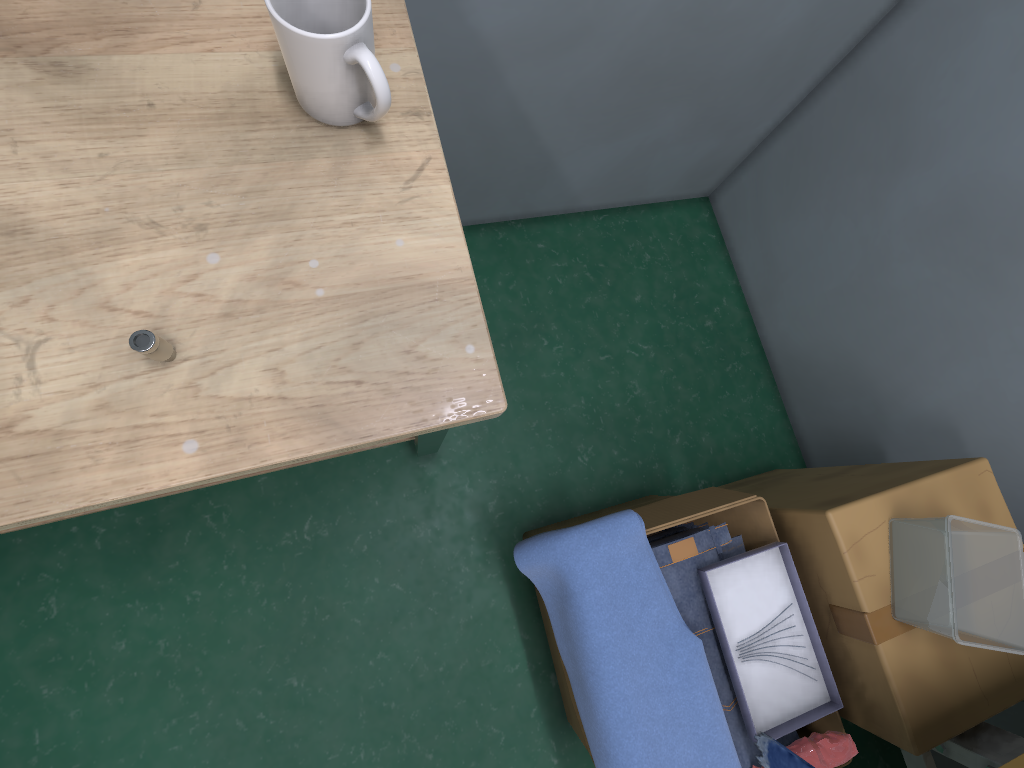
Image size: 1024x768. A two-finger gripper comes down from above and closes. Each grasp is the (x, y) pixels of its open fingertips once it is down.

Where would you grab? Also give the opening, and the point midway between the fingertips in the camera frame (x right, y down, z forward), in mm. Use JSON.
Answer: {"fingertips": [[146, 373], [181, 332]], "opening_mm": 39, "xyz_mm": [-271, -24, 360]}

